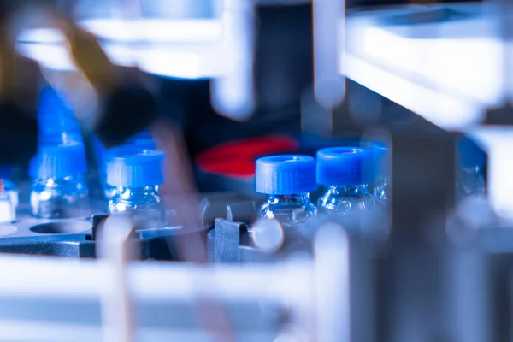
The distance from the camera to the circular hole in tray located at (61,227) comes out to 22.1 cm.
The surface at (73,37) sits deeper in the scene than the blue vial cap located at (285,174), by 6.8 cm.
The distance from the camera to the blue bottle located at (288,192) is 19.8 cm.
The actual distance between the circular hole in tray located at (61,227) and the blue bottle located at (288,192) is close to 5.1 cm.
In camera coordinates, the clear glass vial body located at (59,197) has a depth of 24.8 cm.
